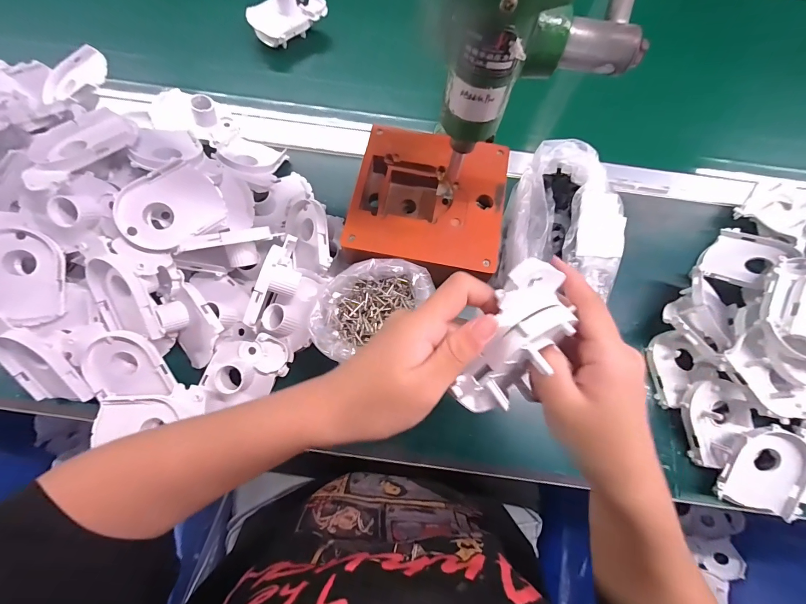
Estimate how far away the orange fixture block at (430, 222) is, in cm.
37.3
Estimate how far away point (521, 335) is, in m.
0.196
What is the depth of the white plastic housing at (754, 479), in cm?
33.3
